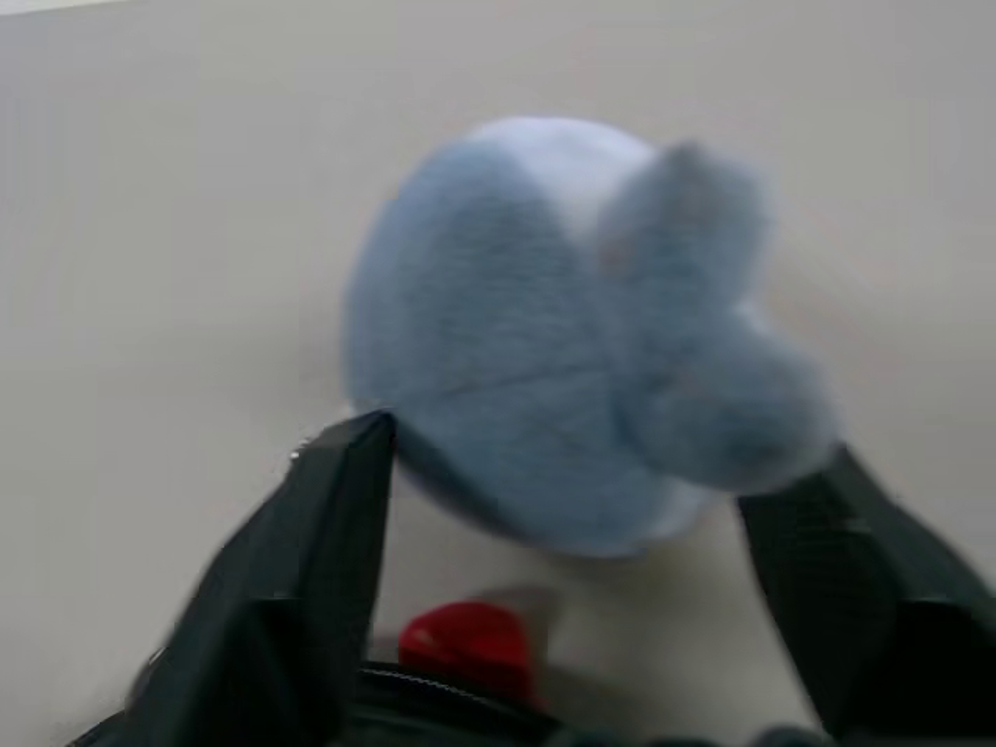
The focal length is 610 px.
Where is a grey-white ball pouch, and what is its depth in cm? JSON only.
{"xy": [567, 335], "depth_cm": 8.0}
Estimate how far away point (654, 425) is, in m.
0.07
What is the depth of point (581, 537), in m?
0.09
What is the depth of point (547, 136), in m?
0.09
